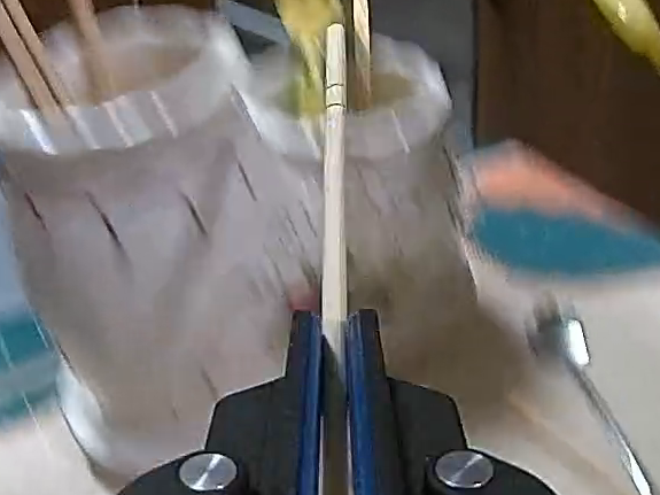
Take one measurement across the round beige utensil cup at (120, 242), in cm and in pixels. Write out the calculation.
True size ≈ 8.9 cm
Edge pixels: (20, 275), (286, 189)
Size in the image = sqrt((286 - 20)^2 + (275 - 189)^2) = 280 px
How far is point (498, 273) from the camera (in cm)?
34.7
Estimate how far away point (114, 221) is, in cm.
19.0
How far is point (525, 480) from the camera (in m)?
0.076
